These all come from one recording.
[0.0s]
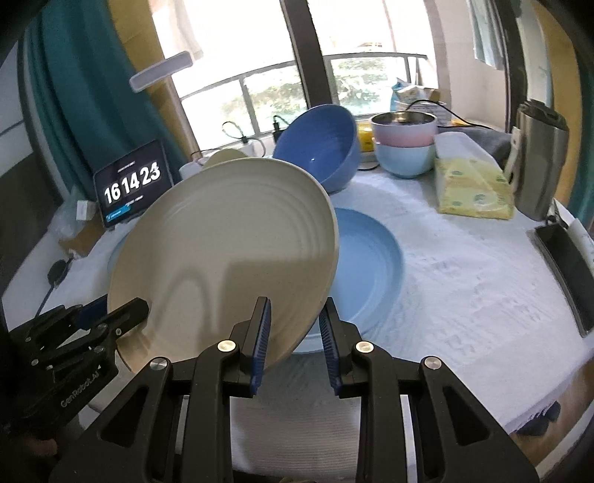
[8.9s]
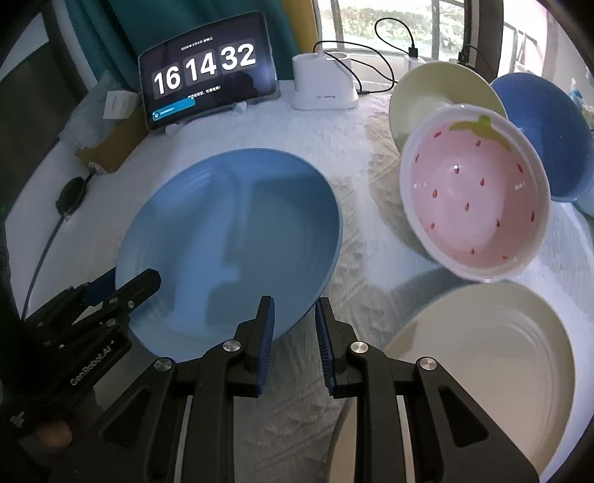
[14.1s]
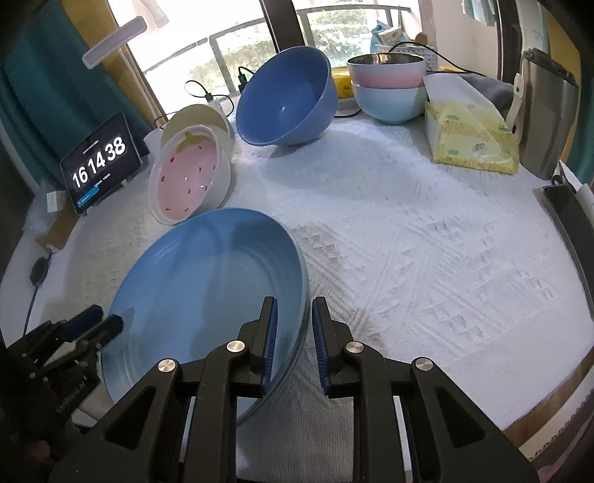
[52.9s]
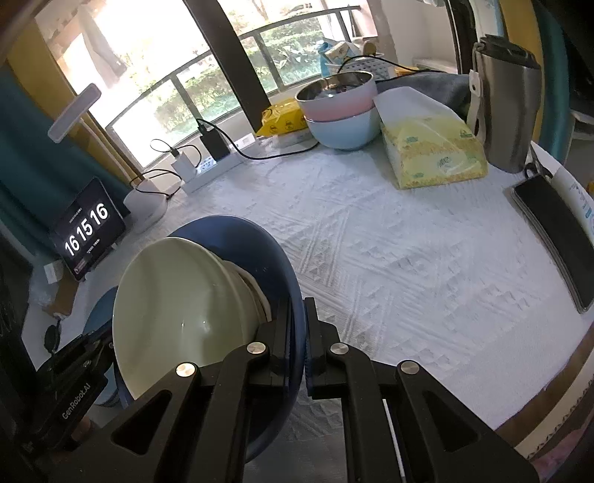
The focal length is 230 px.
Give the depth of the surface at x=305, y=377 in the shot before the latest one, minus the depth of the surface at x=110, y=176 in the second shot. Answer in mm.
-176
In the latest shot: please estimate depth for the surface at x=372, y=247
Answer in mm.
214
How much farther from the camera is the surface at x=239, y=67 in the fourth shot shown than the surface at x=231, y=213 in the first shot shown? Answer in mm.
232
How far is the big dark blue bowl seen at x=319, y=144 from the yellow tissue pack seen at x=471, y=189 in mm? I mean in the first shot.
277
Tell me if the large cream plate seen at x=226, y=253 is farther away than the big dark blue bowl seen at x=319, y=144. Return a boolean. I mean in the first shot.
False
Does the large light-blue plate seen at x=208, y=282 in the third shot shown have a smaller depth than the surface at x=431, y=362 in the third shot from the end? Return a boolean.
False
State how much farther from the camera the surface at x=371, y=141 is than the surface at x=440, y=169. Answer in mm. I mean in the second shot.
83
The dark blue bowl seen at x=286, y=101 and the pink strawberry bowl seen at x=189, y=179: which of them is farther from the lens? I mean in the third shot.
dark blue bowl
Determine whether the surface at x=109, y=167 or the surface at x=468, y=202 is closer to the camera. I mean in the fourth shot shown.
surface at x=468, y=202
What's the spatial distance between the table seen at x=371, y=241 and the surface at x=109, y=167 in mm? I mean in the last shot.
585
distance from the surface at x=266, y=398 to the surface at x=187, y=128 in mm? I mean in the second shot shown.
395
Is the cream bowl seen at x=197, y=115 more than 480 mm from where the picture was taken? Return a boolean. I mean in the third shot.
False
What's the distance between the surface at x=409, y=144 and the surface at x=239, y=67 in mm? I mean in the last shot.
464
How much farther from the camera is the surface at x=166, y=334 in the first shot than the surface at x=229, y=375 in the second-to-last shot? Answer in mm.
81
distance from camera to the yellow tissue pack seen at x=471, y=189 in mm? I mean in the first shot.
228
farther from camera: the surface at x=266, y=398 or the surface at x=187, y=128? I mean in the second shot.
surface at x=187, y=128
